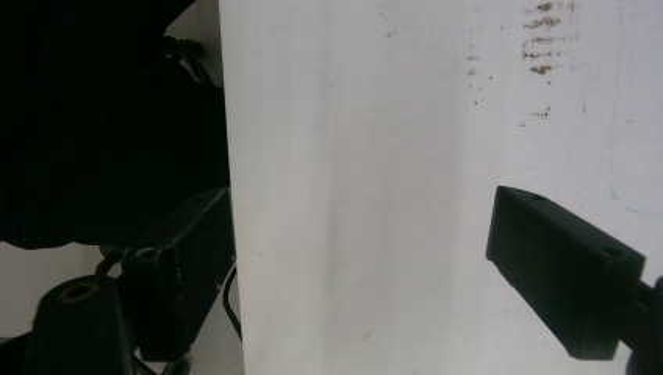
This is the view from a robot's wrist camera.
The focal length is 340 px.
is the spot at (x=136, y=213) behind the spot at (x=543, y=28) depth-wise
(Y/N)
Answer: Y
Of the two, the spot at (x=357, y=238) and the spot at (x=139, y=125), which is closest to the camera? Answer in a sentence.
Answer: The spot at (x=357, y=238) is the nearer one.
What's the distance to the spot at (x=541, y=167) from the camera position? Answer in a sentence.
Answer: It's about 26.6 centimetres away.
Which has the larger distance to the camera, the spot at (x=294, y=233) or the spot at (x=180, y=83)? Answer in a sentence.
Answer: The spot at (x=180, y=83) is the farther one.
